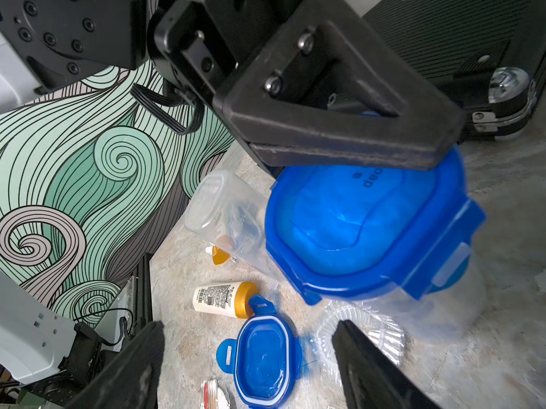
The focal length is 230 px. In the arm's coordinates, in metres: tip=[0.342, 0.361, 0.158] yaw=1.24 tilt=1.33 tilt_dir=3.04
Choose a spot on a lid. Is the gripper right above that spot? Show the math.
Lid: pixel (368, 227)
Where the gripper would land: (379, 387)
Offset right in the picture: about 0.057 m, ignoring height (the point only appears left of the landing spot because of the viewpoint)
Offset up in the picture: about 0.027 m
Picture right, in the arm's axes = (cos(yaw), sin(yaw)) = (cos(1.24), sin(1.24)) = (0.325, 0.946)
Picture up, in the arm's axes = (-sin(yaw), cos(yaw)) = (-0.946, 0.325)
Move = offset right * picture right + offset up * picture up = 0.057 * (0.325, 0.946) + 0.027 * (-0.946, 0.325) = (-0.007, 0.063) m
Target = tip + move = (0.342, 0.361) + (-0.007, 0.063) = (0.335, 0.424) m
Distance to move = sqrt((-0.007)^2 + 0.063^2) = 0.063 m
Lined up (within 0.02 m)? 0.063 >= 0.02, so no
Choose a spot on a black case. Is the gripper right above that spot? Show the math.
Black case: pixel (442, 31)
Where the gripper would land: (379, 387)
Offset right in the picture: about 0.175 m
Offset up in the picture: about 0.235 m
Picture right, in the arm's axes = (cos(yaw), sin(yaw)) = (cos(1.24), sin(1.24)) = (0.325, 0.946)
Picture up, in the arm's axes = (-sin(yaw), cos(yaw)) = (-0.946, 0.325)
Move = offset right * picture right + offset up * picture up = 0.175 * (0.325, 0.946) + 0.235 * (-0.946, 0.325) = (-0.165, 0.242) m
Target = tip + move = (0.342, 0.361) + (-0.165, 0.242) = (0.177, 0.603) m
Distance to move = sqrt((-0.165)^2 + 0.242^2) = 0.293 m
Lined up (within 0.02 m)? 0.293 >= 0.02, so no
